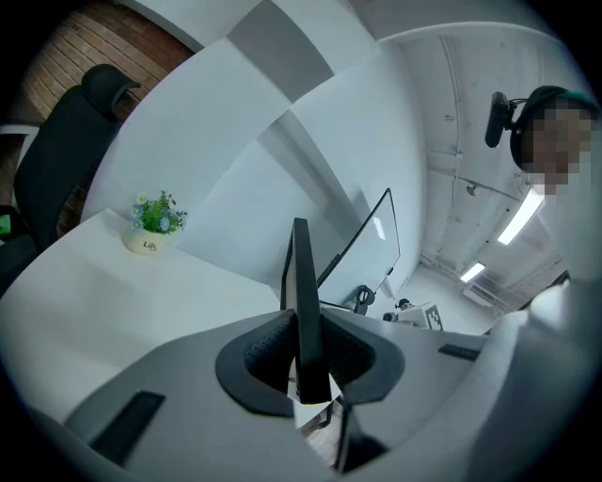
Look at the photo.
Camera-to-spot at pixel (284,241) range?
92.7 centimetres
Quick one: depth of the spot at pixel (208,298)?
36.5 centimetres
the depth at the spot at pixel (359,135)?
72.5 centimetres
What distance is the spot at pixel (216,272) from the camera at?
52.0 centimetres
